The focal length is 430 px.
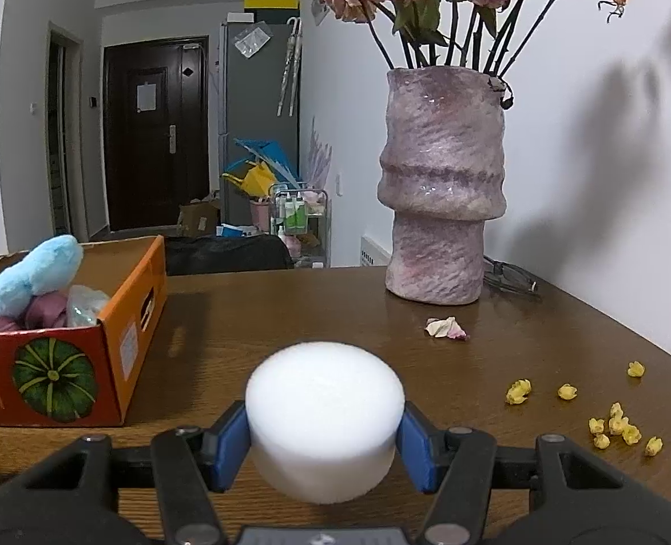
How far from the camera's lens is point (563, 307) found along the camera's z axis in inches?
17.39

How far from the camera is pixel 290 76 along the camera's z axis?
9.032 feet

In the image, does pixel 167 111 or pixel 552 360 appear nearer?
pixel 552 360

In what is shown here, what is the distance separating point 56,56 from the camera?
9.288 feet

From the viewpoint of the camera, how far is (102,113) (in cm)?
397.8

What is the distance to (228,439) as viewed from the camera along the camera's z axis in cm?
10.6

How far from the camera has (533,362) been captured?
323mm

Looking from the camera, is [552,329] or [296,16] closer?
[552,329]

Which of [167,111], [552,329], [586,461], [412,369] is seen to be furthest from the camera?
[167,111]

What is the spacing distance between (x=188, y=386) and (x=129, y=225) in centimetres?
477.0

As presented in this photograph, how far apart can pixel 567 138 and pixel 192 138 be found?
447.9 centimetres

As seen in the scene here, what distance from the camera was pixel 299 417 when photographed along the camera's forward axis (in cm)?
12.1

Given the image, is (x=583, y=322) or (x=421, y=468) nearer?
(x=421, y=468)

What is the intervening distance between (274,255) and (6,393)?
94.6cm

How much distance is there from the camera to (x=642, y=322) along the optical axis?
0.380 metres

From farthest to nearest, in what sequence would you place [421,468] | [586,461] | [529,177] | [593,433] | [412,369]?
[529,177]
[412,369]
[593,433]
[421,468]
[586,461]

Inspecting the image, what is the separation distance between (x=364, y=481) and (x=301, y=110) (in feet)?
9.453

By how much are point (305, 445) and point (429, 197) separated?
0.322 meters

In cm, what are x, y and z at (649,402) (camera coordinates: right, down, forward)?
(24.9, 9.5, 25.6)

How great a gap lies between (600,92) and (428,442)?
1.668ft

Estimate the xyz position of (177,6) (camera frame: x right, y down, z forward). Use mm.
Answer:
(-1694, -2972, 3786)

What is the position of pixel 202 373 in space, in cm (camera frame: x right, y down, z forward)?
(-9.8, 7.4, 29.8)

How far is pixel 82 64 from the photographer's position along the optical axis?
329.7cm
